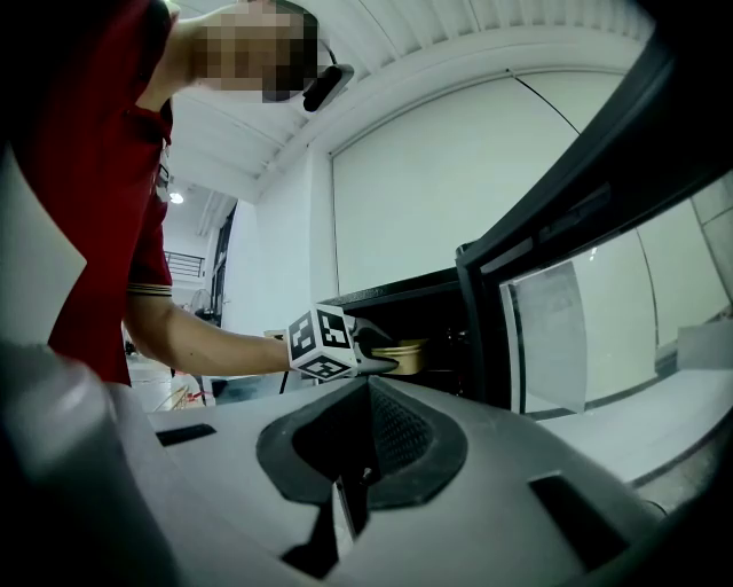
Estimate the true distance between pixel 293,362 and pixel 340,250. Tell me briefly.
The distance is about 1.17 metres.
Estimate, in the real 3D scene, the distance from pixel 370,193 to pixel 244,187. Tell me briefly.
Somewhere around 1.86 metres.
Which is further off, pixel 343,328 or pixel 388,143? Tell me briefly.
Probably pixel 388,143.
